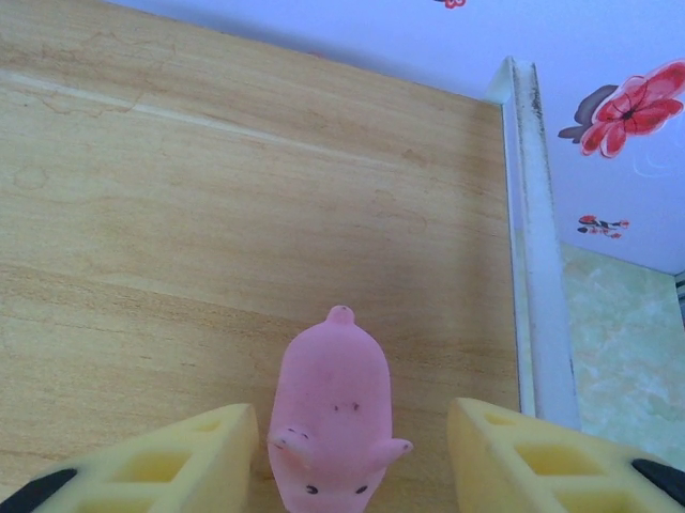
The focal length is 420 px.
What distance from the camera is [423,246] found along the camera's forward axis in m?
0.152

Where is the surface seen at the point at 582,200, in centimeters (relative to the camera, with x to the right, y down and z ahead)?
(30.1, -7.2, 52.5)

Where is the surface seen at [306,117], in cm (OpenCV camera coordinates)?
(-1.6, -5.7, 16.9)

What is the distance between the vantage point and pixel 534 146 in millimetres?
150

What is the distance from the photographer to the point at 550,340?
0.379ft

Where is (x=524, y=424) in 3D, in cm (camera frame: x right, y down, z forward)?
(3.3, 3.1, 7.7)

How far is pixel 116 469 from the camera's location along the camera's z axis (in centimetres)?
6.3

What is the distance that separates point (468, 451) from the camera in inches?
3.17

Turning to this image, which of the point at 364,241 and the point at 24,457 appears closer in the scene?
the point at 24,457

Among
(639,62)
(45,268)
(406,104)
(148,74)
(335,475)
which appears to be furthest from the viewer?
(639,62)

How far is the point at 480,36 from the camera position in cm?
37.6

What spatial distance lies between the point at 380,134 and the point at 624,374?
0.534 m

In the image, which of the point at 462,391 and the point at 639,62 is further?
the point at 639,62

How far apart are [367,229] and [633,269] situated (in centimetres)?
62.0

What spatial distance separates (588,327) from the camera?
549mm

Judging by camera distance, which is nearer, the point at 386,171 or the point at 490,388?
the point at 490,388

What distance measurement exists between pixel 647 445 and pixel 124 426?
59.5cm

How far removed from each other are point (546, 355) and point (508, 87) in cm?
12.7

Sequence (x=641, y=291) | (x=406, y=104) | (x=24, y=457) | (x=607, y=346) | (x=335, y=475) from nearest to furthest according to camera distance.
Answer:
(x=335, y=475), (x=24, y=457), (x=406, y=104), (x=607, y=346), (x=641, y=291)

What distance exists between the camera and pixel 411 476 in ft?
0.383

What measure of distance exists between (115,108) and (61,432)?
111mm

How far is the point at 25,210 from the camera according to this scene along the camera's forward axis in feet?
0.423

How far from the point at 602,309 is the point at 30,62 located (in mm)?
641
